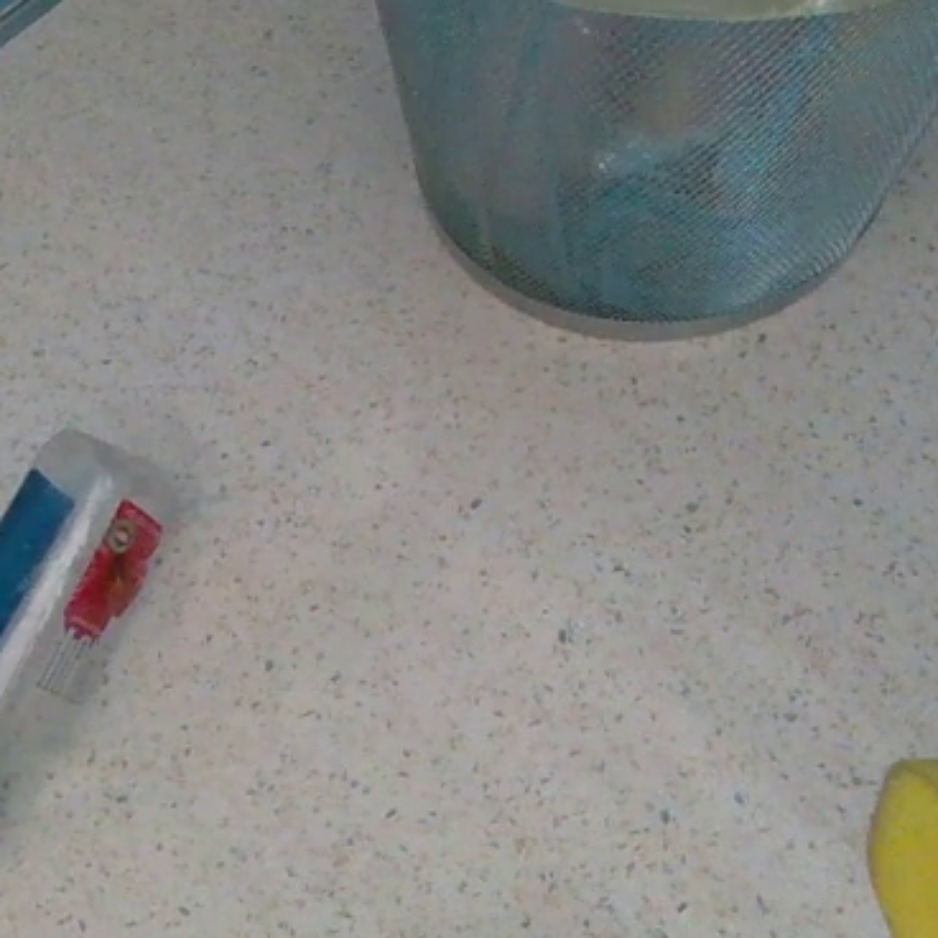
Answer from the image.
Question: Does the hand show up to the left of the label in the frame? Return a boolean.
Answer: False

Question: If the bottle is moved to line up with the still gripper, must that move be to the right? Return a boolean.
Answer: True

